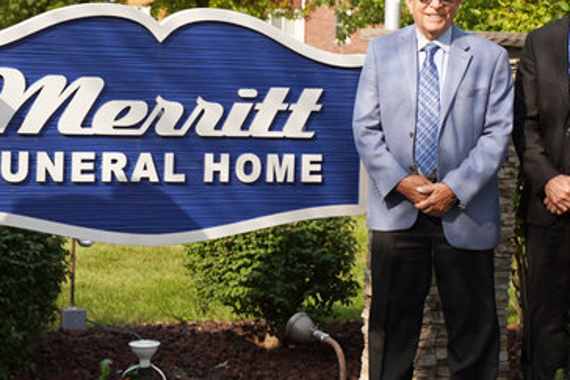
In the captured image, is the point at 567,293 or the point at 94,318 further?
the point at 94,318

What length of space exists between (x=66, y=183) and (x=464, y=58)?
5.99 ft

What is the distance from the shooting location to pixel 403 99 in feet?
16.1

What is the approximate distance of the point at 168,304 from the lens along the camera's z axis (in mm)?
8143

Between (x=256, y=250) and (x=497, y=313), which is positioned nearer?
(x=497, y=313)

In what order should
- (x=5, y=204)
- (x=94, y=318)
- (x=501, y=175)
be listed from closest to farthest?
(x=5, y=204)
(x=501, y=175)
(x=94, y=318)

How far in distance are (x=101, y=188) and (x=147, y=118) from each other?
1.26 ft

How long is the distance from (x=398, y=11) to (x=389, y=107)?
7.85m

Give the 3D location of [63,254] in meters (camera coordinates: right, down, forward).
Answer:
(-1.16, 0.34, 5.76)

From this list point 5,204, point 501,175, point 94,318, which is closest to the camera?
point 5,204

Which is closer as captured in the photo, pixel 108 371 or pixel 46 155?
pixel 46 155

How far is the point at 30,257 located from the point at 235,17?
156cm

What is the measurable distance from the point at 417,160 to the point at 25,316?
205 cm

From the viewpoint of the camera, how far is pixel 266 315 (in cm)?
660

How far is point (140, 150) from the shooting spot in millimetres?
5039

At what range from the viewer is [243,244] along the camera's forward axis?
649 cm

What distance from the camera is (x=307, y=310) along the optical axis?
6.79 metres

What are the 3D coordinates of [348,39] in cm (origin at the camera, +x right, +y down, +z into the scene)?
(131, -312, 2323)

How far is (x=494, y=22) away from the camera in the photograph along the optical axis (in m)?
6.94

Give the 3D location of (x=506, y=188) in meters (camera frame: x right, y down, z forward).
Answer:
(1.07, -0.01, 5.62)

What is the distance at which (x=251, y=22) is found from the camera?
17.0ft

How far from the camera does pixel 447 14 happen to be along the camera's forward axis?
4899 millimetres

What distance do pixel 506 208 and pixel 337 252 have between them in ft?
4.62
